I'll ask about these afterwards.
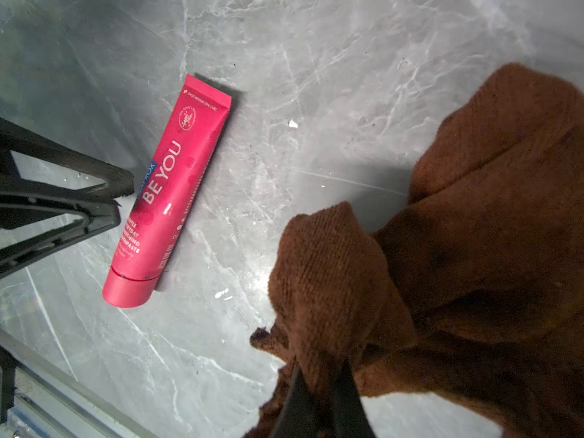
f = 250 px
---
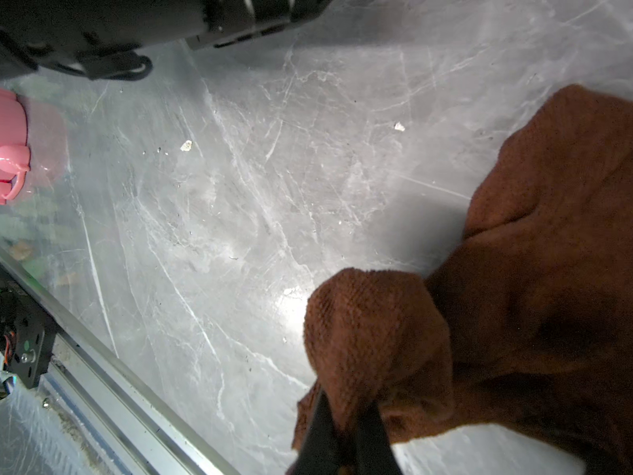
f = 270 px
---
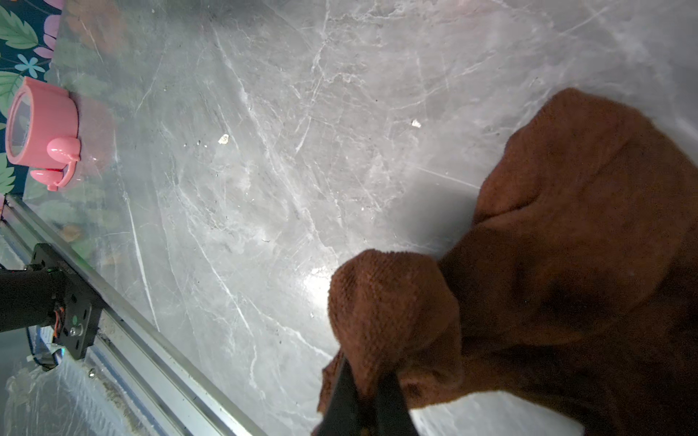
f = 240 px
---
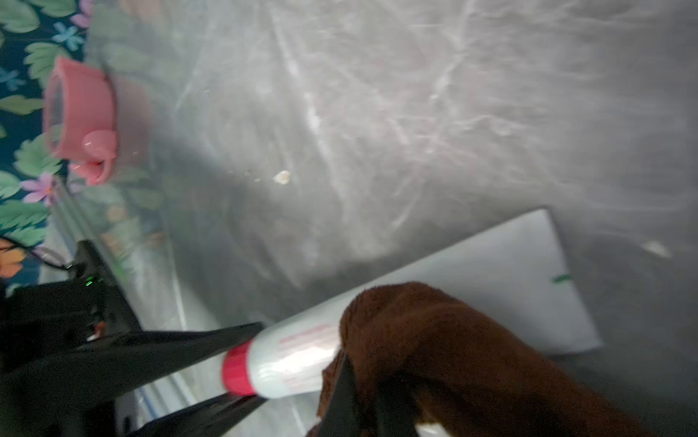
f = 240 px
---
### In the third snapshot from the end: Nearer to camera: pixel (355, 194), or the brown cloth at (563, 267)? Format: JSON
{"estimate": "brown cloth at (563, 267)"}

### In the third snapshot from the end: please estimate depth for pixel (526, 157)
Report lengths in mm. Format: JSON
{"estimate_mm": 102}

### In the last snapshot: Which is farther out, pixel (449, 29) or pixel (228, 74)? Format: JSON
{"estimate": "pixel (228, 74)"}

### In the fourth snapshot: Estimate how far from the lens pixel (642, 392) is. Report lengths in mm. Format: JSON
{"estimate_mm": 81}

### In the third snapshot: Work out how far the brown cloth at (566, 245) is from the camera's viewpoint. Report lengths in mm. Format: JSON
{"estimate_mm": 106}

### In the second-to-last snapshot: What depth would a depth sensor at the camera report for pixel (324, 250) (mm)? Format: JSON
{"estimate_mm": 174}

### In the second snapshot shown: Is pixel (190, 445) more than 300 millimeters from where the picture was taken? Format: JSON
{"estimate": false}

